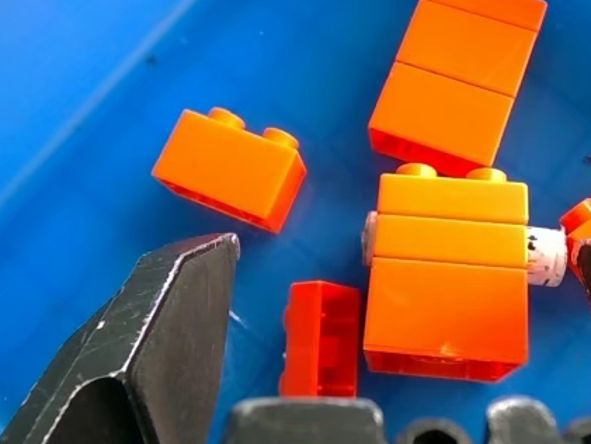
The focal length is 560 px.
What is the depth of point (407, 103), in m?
0.133
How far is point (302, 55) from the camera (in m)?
0.155
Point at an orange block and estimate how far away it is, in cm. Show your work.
Location: (243, 173)
Edges: (170, 138), (298, 190)
Size in pixels = √((298 - 170)² + (190 - 138)²) = 138 px
Real size ≈ 3.2 cm
Depth = focal length · real size / size in pixels = 560 · 3.2 / 138 = 13.0 cm
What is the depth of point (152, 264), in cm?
7.8
